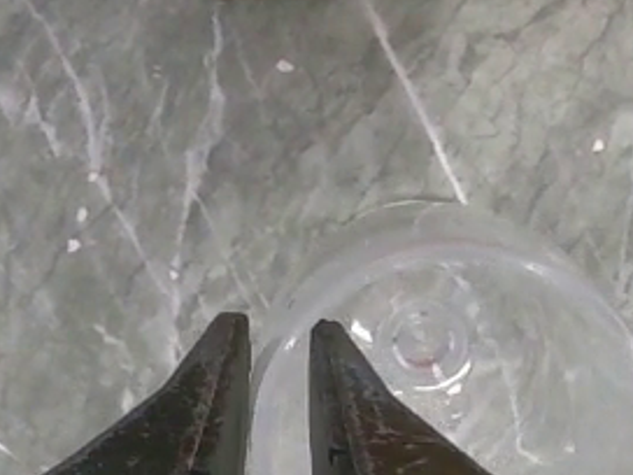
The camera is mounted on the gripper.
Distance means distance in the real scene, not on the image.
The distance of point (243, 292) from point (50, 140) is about 3.3 inches.
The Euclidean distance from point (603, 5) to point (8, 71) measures 7.9 inches.
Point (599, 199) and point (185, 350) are 5.8 inches apart.
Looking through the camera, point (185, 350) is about 12.1 inches away.
